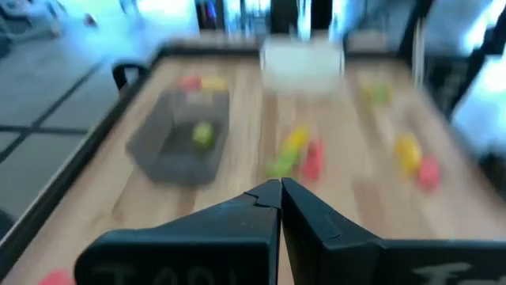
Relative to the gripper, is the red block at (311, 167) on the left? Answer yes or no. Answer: no
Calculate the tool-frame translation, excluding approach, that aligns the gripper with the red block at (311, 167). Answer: 85 mm right, then 130 mm down
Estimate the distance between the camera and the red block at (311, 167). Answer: 436 mm
